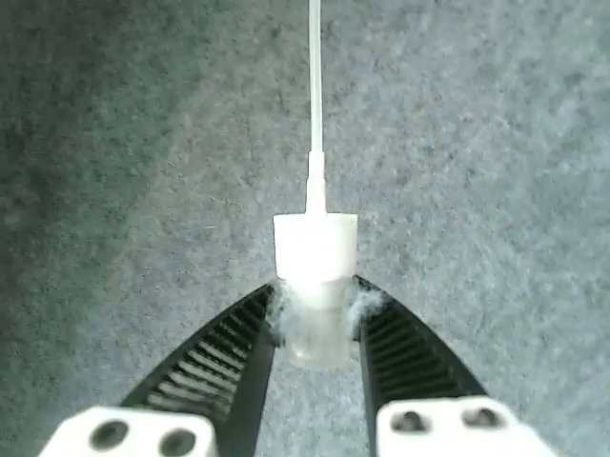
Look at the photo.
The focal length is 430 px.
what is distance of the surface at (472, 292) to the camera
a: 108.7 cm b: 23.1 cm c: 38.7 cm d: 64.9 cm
b: 23.1 cm
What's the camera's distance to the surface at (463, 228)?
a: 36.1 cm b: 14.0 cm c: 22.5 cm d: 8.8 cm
c: 22.5 cm
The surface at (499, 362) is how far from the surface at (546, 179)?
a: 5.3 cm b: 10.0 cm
b: 10.0 cm
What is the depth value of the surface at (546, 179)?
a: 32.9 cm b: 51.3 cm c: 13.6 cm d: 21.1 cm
d: 21.1 cm
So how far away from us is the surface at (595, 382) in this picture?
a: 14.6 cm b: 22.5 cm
b: 22.5 cm
